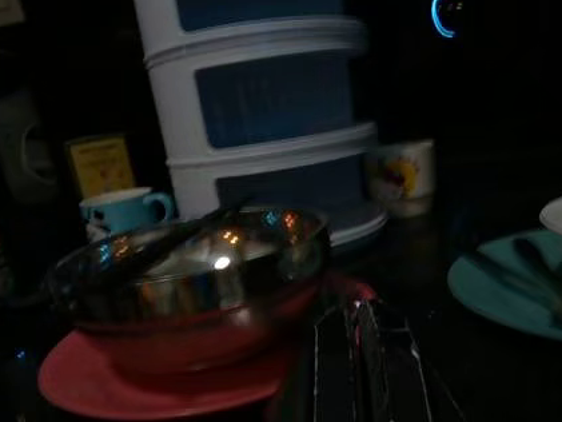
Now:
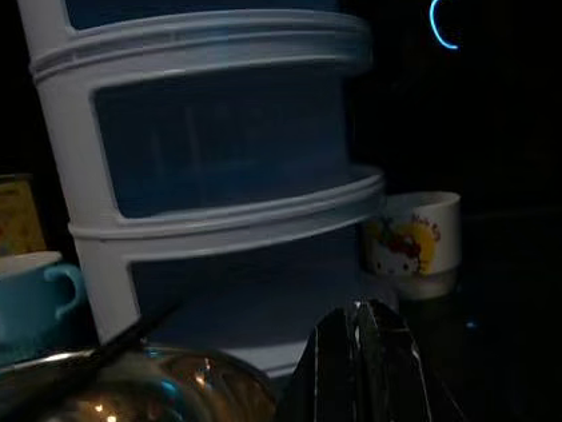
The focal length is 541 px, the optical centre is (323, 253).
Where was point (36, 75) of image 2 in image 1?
[151, 62]
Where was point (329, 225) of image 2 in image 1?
[340, 154]
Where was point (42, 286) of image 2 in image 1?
[141, 209]
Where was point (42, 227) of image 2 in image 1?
[132, 172]
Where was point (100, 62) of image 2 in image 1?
[199, 52]
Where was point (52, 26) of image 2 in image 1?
[168, 32]
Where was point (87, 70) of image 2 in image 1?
[190, 57]
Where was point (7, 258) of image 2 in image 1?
[111, 193]
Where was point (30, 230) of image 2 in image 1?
[124, 174]
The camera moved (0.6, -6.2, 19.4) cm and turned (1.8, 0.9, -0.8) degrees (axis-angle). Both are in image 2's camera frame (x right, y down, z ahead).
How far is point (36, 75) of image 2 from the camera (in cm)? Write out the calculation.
Same point in image 1: (151, 62)
Lens distortion: small
With the camera's turn undone = (151, 62) rotated by (-1.8, -0.9, 0.8) degrees = (146, 78)
Disparity in x = 146 − 36 = 110 px
Pixels from centre = 146 − 323 = -177 px
Depth = (focal length × move right − pixels from centre × move ahead) ÷ disparity = (541 × 0.6 − (-177) × 19.4) ÷ 110 = (324.6 − (-3433.8)) ÷ 110 = 3758.4 ÷ 110 = 34.2 cm
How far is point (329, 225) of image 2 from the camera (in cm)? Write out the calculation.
Same point in image 1: (340, 154)
Lens distortion: small
With the camera's turn undone = (340, 154) rotated by (-1.8, -0.9, 0.8) degrees = (333, 172)
Disparity in y = 172 − 225 = -53 px
Pixels from centre = 172 − 253 = -81 px
Depth = (focal length × move down − pixels from centre × move ahead) ÷ disparity = (541 × (-6.2) − (-81) × 19.4) ÷ (-53) = (-3354.2 − (-1571.4)) ÷ (-53) = -1782.8 ÷ (-53) = 33.6 cm
